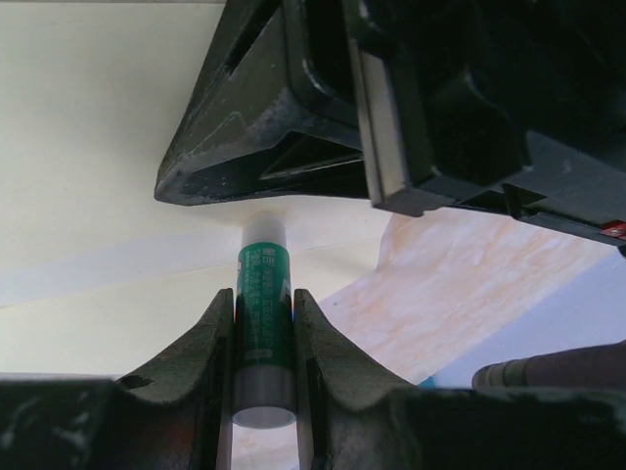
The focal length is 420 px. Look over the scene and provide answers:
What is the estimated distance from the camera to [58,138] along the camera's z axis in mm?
113

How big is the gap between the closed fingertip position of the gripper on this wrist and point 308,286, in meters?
0.081

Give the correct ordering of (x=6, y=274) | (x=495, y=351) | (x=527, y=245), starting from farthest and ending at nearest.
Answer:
(x=495, y=351) > (x=527, y=245) > (x=6, y=274)

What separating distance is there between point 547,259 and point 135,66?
1.046 feet

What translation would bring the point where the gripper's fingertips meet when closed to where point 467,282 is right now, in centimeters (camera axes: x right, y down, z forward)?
(12.3, 1.2, 15.6)

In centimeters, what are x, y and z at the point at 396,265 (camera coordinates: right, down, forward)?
(4.7, 1.8, 24.7)

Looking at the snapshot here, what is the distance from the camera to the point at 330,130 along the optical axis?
70 mm

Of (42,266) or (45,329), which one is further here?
(45,329)

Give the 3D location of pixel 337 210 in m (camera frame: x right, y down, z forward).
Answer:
(0.010, -0.011, 0.185)

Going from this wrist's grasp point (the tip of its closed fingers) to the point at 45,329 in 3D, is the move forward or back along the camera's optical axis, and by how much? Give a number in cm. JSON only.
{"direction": "forward", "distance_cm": 2.5}

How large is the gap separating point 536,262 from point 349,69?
1.013 feet

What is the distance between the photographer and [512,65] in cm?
5.4

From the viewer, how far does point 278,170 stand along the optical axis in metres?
0.111

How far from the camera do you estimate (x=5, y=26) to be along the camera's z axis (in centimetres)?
8.9

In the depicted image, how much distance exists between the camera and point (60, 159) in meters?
0.118

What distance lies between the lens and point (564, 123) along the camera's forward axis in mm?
57

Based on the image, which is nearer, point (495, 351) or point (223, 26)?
point (223, 26)

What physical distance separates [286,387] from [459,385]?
1.387 ft

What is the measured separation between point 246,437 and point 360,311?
222 mm

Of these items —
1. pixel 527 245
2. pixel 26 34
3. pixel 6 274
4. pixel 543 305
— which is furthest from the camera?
pixel 543 305

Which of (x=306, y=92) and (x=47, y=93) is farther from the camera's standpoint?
(x=47, y=93)

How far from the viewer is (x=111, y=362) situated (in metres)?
0.213

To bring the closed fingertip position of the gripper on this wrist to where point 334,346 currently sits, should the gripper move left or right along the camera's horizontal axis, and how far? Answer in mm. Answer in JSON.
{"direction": "right", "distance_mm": 20}

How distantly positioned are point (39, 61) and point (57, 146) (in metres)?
0.025

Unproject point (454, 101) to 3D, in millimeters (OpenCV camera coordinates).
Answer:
(16, -15, 49)

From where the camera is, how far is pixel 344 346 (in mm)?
94

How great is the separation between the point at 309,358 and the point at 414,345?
30.5cm
